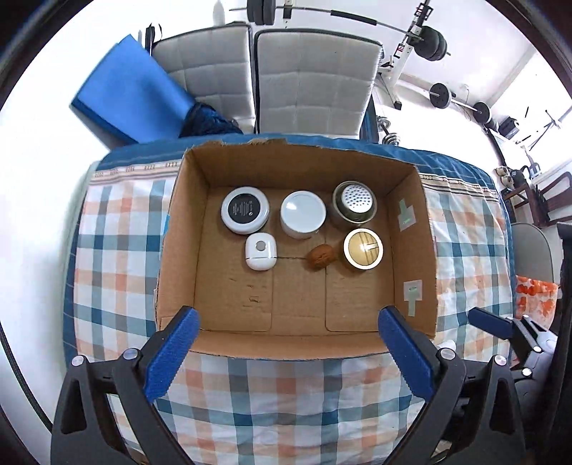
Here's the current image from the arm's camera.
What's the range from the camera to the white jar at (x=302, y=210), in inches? Around 12.3 in.
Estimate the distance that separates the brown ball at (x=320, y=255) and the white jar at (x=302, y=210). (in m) They're about 0.069 m apart.
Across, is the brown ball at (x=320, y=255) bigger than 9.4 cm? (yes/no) no
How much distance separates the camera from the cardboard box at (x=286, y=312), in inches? I'd say 12.0 in.
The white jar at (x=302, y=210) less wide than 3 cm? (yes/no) no
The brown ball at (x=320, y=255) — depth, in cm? I'd estimate 31.0 cm.
